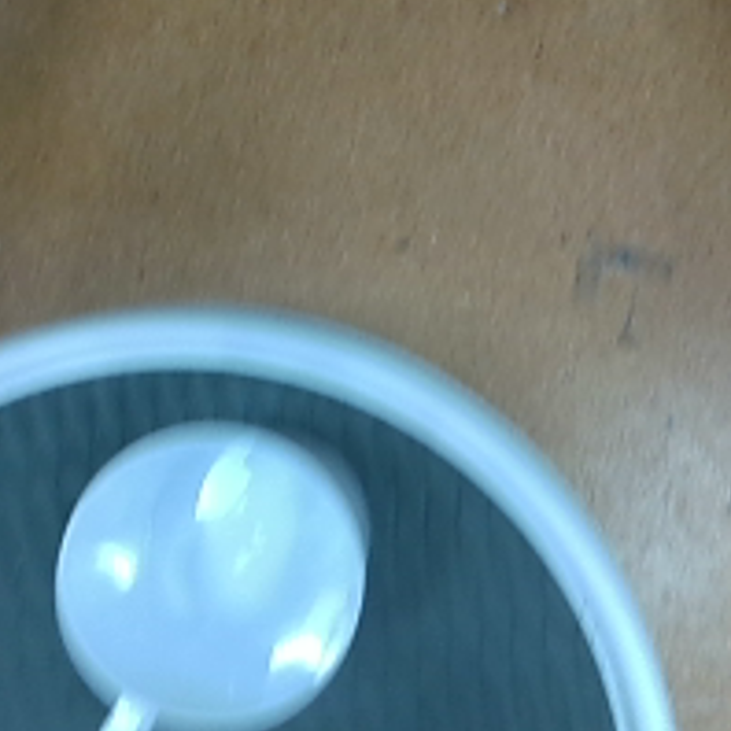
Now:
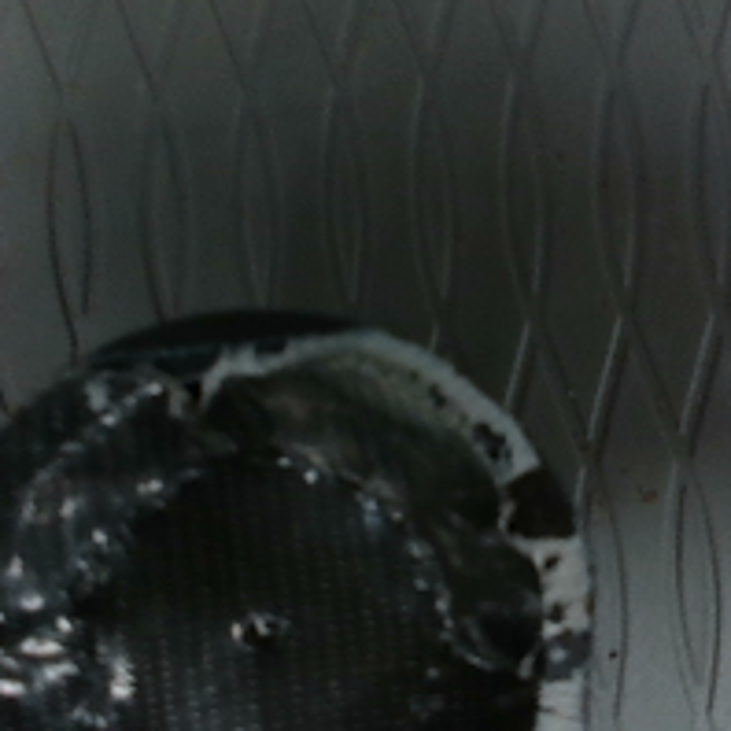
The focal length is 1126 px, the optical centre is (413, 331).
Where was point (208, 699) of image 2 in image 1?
out of view
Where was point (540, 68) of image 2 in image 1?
[482, 680]
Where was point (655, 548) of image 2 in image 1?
out of view
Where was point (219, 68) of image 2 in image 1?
[370, 704]
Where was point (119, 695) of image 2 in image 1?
out of view
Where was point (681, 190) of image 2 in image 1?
[541, 714]
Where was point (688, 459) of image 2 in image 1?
out of view
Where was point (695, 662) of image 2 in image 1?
out of view
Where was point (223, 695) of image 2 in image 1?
out of view
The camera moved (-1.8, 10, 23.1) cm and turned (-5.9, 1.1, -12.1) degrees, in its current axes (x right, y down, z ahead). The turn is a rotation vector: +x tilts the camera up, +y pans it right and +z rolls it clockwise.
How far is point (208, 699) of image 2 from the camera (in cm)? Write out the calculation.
Match in image 1: out of view, so can't triangulate
Depth ≈ 8.8 cm
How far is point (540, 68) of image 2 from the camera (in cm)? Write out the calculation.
Match in image 1: (482, 680)
Lens distortion: small
With the camera's turn undone = (482, 680) rotated by (5.9, -1.1, 12.1) degrees = (398, 561)
Shift in y = 561 - 68 = 493 px
Pixels from centre = 561 - 331 = 230 px
Depth = (focal length * move down - pixels from centre * move ahead) / shift = (1126 * 10 - 230 * 23.1) / 493 = (11260 - 5313) / 493 = 5947 / 493 = 12.1 cm
